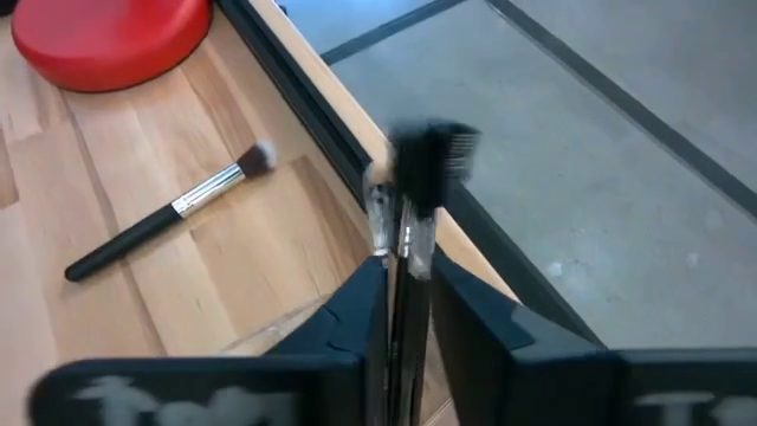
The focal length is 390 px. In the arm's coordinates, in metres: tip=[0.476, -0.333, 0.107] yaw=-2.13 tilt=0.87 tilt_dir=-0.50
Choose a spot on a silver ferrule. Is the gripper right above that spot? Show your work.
Silver ferrule: pixel (381, 225)
Going straight down, the gripper lands at: (413, 274)
Error right in the picture: about -0.009 m
Error up in the picture: about 0.012 m
Picture right, in the arm's axes = (cos(yaw), sin(yaw)) = (cos(-2.13), sin(-2.13)) = (-0.531, -0.848)
Picture up, in the arm's axes = (-sin(yaw), cos(yaw)) = (0.848, -0.531)
Move = error right * picture right + error up * picture up = -0.009 * (-0.531, -0.848) + 0.012 * (0.848, -0.531) = (0.015, 0.001) m
Goal = tip + move = (0.476, -0.333) + (0.015, 0.001) = (0.491, -0.332) m
Distance to move = sqrt(0.015^2 + 0.001^2) = 0.015 m
Lined up (within 0.02 m)? 0.015 < 0.02, so yes
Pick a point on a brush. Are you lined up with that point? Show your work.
Brush: pixel (408, 225)
Going straight down, the gripper lands at: (413, 274)
Error right in the picture: about -0.001 m
Error up in the picture: about 0.008 m
Picture right, in the arm's axes = (cos(yaw), sin(yaw)) = (cos(-2.13), sin(-2.13)) = (-0.531, -0.848)
Picture up, in the arm's axes = (-sin(yaw), cos(yaw)) = (0.848, -0.531)
Move = error right * picture right + error up * picture up = -0.001 * (-0.531, -0.848) + 0.008 * (0.848, -0.531) = (0.007, -0.003) m
Goal = tip + move = (0.476, -0.333) + (0.007, -0.003) = (0.483, -0.336) m
Distance to move = sqrt(0.007^2 + (-0.003)^2) = 0.008 m
Lined up (within 0.02 m)? 0.008 < 0.02, so yes
